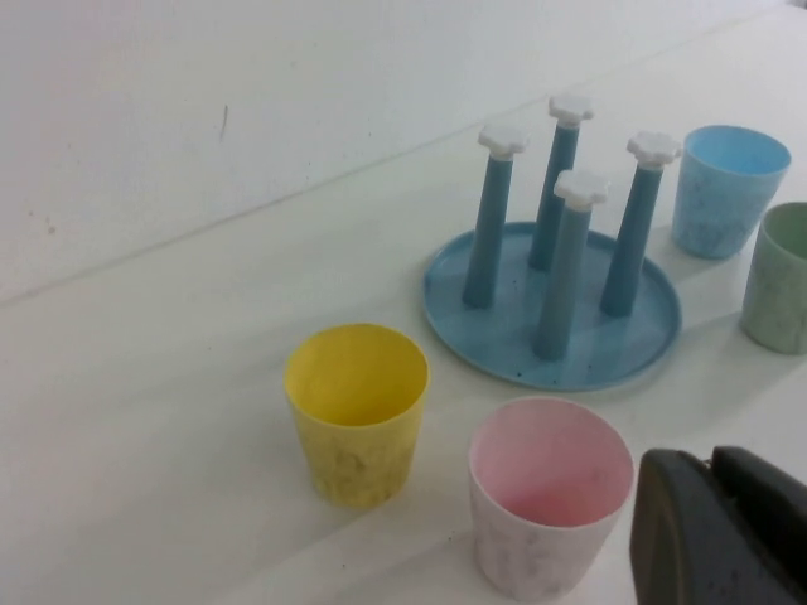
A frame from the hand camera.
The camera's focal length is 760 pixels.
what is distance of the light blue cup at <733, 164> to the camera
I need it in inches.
24.5in
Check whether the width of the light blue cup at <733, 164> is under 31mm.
nope
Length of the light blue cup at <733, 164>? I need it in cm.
10.6cm
